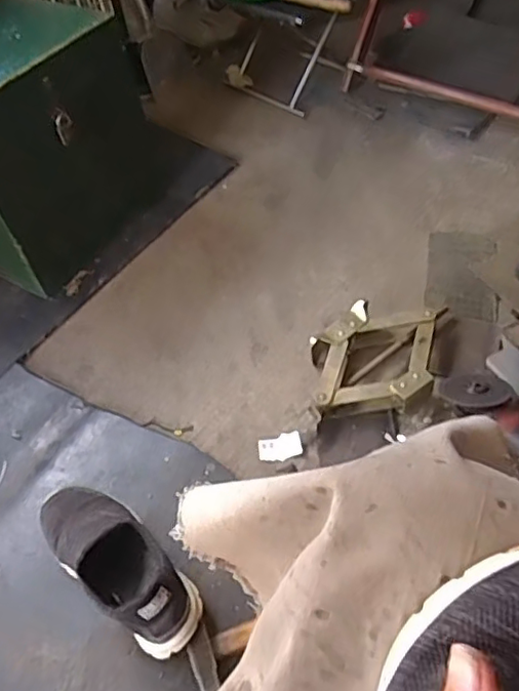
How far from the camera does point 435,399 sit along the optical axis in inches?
34.02

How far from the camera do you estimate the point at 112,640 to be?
73.2 centimetres

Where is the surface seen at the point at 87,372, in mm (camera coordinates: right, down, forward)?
(-273, 41, 986)

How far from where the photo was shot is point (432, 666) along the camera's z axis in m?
0.31

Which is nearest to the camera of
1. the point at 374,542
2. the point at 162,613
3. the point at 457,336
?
the point at 374,542

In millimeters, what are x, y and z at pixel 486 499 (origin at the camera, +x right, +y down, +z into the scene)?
(134, 90, 368)

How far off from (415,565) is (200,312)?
2.448 ft

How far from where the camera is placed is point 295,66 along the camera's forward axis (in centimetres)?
128.9

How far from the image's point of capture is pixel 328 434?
0.87 metres

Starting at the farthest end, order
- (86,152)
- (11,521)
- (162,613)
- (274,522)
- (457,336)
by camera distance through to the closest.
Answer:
1. (86,152)
2. (457,336)
3. (11,521)
4. (162,613)
5. (274,522)

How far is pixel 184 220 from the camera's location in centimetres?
116.2

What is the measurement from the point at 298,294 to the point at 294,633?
717 mm

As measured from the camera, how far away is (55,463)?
2.899ft

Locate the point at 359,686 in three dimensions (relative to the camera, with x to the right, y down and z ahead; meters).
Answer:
(0.058, 0.195, 0.368)

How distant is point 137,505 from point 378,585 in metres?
0.54

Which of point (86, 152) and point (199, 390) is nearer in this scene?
point (199, 390)

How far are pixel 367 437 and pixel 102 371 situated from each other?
42.9 centimetres

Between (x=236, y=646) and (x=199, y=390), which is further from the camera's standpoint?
(x=199, y=390)

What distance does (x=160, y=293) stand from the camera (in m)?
1.08

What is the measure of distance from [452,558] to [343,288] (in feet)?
2.36

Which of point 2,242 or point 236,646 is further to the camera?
point 2,242

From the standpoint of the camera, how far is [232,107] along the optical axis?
1345 mm

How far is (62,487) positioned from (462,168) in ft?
2.93
